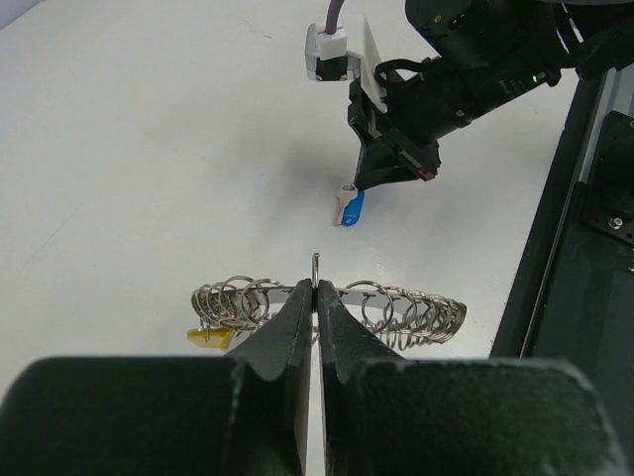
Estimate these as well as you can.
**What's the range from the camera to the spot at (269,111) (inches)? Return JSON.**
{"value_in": 18.8}

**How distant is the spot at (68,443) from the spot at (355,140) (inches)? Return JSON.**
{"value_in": 18.4}

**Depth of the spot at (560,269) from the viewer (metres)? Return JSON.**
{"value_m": 0.424}

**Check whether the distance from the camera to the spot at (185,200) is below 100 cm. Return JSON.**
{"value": true}

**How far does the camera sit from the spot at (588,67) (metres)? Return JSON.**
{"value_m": 0.249}

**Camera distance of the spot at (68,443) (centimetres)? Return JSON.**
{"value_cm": 3.0}

